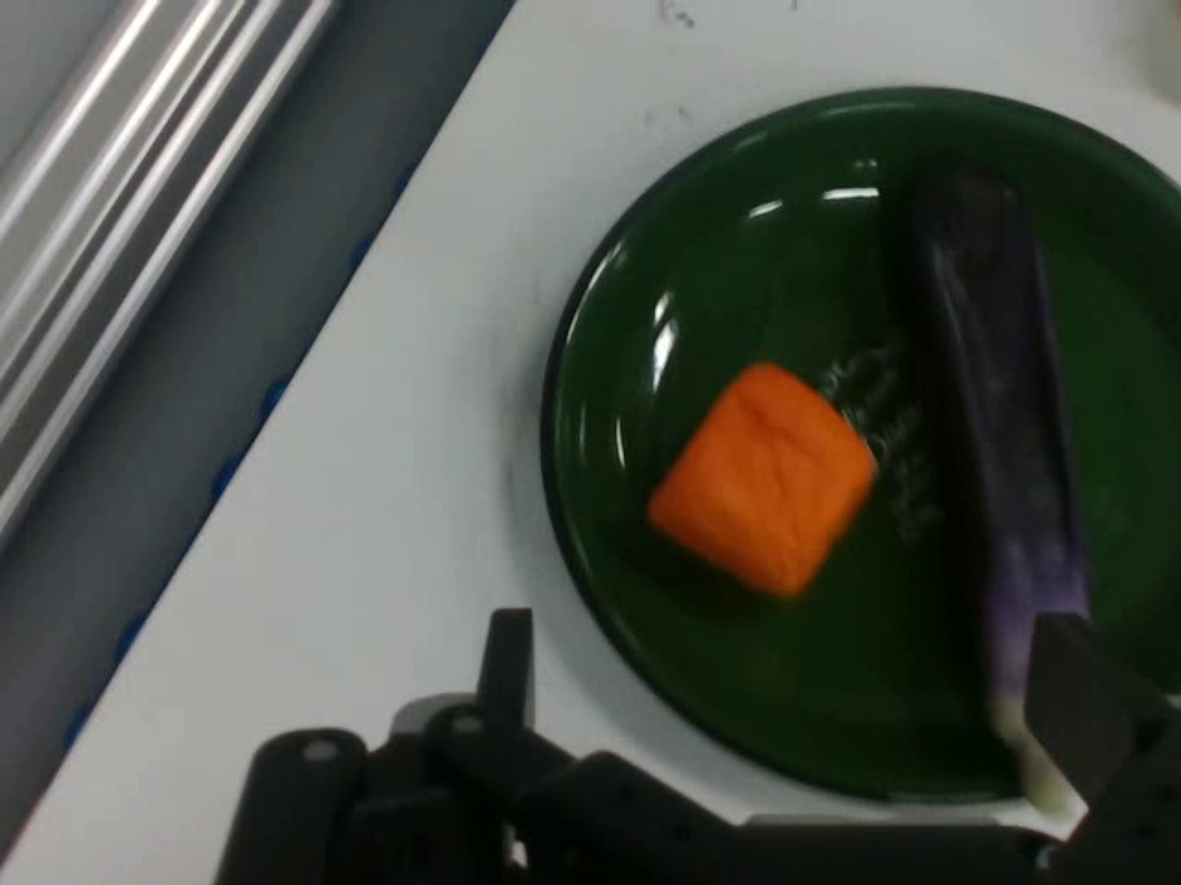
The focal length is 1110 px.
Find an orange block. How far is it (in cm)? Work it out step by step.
Position in the image: (768, 483)
Edges: (714, 565), (824, 400)
Size in the image = sqrt((824 - 714)^2 + (565 - 400)^2) = 198 px
Physical size: about 5.7 cm
Distance from the camera = focal length * physical size / size in the image = 1110 * 5.7 / 198 = 32.0 cm
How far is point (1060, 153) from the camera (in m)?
0.351
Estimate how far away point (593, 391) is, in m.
0.352
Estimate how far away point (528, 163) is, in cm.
39.0
